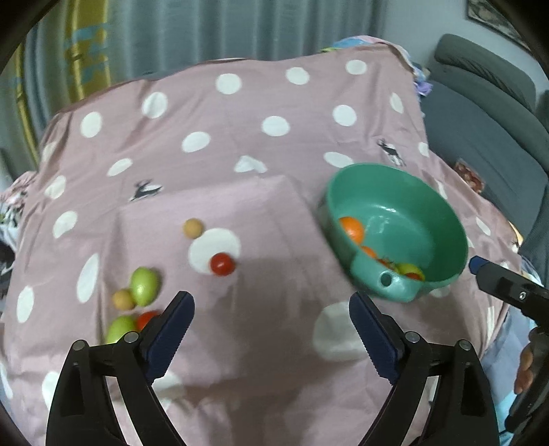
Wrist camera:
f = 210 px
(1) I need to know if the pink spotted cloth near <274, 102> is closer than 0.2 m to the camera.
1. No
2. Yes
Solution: 1.
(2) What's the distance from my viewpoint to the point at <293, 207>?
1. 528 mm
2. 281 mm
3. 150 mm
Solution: 2.
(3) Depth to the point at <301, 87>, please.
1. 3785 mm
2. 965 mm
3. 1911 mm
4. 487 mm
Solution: 4.
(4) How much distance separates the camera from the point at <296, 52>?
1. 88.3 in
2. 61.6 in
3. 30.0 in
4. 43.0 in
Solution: 3.
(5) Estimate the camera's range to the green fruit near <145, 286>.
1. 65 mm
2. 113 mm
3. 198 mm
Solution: 3.
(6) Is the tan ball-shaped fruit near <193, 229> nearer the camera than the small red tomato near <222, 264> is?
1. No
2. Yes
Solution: 1.
